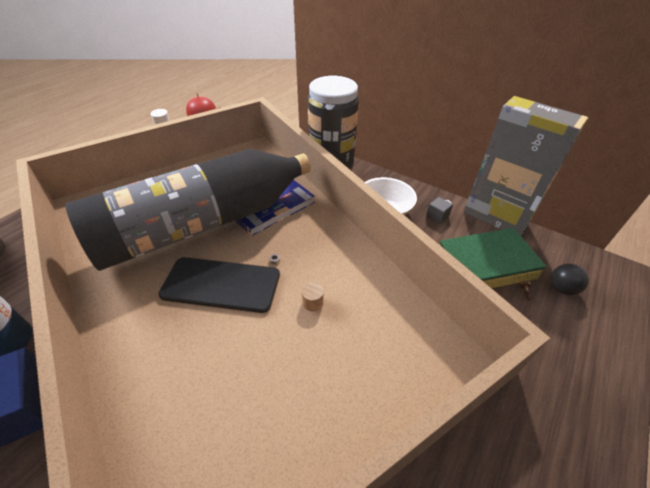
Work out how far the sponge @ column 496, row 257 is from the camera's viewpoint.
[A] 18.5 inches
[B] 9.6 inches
A
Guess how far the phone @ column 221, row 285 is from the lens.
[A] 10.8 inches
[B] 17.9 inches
B
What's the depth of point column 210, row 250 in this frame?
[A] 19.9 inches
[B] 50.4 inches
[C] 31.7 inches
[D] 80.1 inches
A
